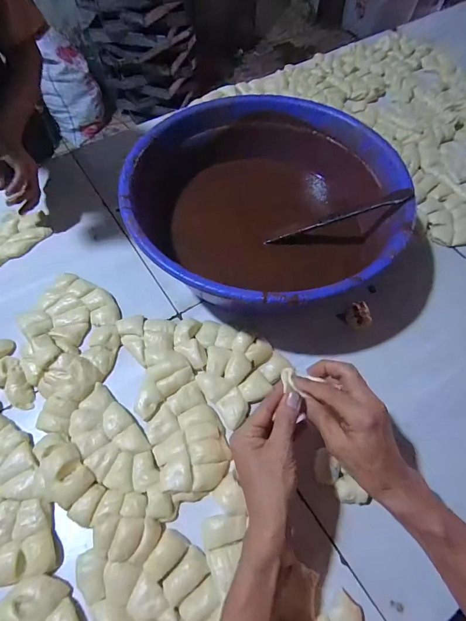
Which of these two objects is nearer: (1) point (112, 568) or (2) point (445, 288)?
(1) point (112, 568)

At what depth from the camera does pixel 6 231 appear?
0.631 meters

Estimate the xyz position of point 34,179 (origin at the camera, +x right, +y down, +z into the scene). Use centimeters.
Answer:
(-35.3, -23.3, 61.0)

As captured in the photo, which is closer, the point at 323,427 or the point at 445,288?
the point at 323,427

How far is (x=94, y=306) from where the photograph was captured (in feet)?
1.827

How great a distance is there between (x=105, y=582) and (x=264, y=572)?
19.6 cm

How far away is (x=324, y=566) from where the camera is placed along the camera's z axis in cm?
38.9

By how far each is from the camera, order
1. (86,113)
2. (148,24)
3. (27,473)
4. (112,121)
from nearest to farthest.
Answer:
(27,473) → (148,24) → (86,113) → (112,121)

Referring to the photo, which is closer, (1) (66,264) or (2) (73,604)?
(2) (73,604)

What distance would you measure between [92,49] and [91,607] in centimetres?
266.5

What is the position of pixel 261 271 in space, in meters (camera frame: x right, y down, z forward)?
(0.048, -0.067, 0.579)

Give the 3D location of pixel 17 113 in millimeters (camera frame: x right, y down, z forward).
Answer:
(-384, -353, 613)

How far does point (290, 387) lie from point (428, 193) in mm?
554

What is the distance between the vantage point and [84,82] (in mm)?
2057

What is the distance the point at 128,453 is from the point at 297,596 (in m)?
0.250

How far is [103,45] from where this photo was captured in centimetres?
197.1

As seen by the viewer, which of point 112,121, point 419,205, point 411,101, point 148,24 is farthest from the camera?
point 112,121

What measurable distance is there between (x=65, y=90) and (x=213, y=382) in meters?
2.255

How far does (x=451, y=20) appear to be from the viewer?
122.4cm

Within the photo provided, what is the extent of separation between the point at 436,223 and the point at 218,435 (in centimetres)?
56.1

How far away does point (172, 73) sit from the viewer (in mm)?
2070

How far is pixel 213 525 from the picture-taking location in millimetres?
400

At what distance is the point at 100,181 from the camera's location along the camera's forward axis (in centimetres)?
72.5
